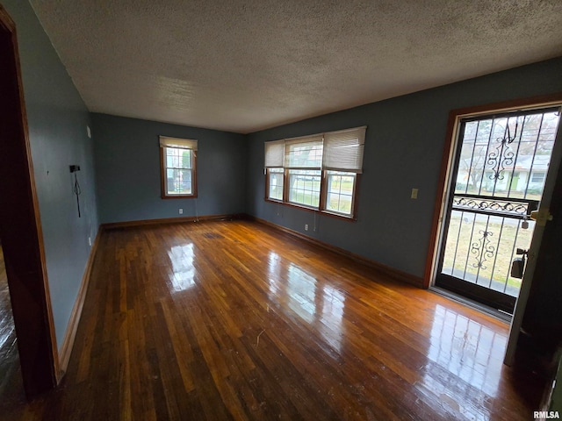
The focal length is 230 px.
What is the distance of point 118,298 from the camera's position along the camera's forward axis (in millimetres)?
2375

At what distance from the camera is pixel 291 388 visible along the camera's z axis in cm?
145

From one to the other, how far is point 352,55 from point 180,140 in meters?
4.49

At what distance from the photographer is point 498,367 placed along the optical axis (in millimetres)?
1673

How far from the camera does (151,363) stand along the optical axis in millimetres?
1596

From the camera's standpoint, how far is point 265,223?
582 cm

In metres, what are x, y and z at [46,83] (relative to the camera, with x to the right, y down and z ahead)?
(-1.70, -0.92, 1.68)

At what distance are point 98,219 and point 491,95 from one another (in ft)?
20.6

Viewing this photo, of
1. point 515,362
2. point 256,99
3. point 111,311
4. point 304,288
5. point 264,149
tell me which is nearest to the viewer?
point 515,362

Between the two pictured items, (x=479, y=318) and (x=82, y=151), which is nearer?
(x=479, y=318)

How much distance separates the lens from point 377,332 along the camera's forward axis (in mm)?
2000

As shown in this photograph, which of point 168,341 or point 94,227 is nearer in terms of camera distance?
point 168,341

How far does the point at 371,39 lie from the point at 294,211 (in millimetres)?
3419

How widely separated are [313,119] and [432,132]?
213cm

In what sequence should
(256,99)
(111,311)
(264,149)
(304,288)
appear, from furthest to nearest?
(264,149) → (256,99) → (304,288) → (111,311)

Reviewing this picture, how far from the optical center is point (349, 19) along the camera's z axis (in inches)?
60.4

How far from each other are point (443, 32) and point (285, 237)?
386 centimetres

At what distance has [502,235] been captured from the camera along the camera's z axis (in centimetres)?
244

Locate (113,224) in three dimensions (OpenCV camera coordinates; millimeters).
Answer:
(-3584, 310, 4953)

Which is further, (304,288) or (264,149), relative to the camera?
(264,149)

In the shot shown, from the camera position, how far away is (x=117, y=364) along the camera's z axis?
1576 millimetres

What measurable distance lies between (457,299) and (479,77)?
7.63 feet

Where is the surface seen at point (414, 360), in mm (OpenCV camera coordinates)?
(989, 1112, 1707)
